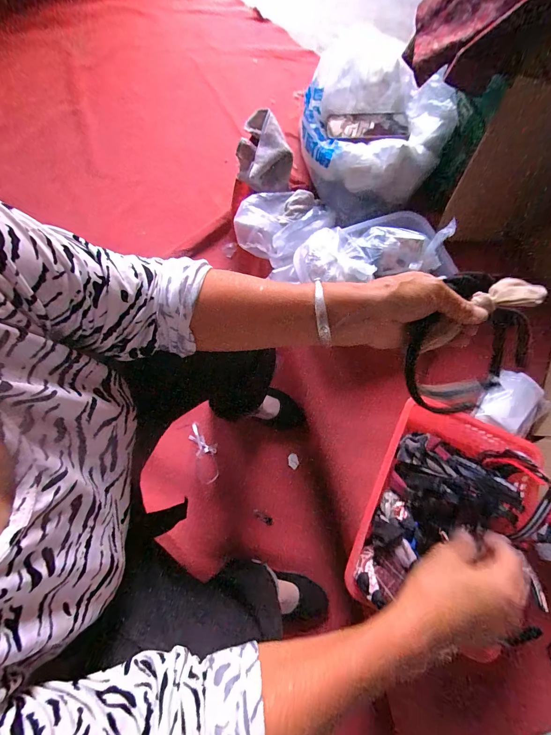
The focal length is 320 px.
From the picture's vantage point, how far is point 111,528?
0.285m

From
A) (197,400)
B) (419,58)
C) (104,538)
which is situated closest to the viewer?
(104,538)

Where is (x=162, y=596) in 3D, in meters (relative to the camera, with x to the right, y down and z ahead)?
(-0.123, 0.248, 0.346)

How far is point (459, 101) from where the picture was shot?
62.2 centimetres

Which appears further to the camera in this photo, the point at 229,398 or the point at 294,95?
the point at 294,95

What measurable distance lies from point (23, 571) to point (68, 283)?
0.188 metres

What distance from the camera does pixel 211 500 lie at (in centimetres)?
73.7

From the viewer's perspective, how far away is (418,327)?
0.289 meters

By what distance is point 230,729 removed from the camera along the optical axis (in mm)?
216

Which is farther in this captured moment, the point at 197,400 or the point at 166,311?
the point at 197,400

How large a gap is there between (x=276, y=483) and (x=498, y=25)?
3.046 ft

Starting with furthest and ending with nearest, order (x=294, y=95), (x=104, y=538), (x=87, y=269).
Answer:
1. (x=294, y=95)
2. (x=104, y=538)
3. (x=87, y=269)

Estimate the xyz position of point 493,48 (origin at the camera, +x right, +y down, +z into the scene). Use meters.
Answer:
(0.368, -0.540, 0.540)

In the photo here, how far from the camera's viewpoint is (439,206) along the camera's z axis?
65.8cm

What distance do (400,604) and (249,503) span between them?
0.522 metres

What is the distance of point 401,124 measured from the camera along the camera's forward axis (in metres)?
0.717

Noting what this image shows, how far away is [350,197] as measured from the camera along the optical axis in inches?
25.76

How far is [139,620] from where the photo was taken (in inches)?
12.61

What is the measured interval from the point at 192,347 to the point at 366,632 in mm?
285

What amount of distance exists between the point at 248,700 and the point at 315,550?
51.6 cm

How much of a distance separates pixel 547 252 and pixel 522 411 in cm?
38.3

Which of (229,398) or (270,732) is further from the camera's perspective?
(229,398)

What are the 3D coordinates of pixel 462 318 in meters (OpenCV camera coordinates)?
(0.162, -0.042, 0.276)
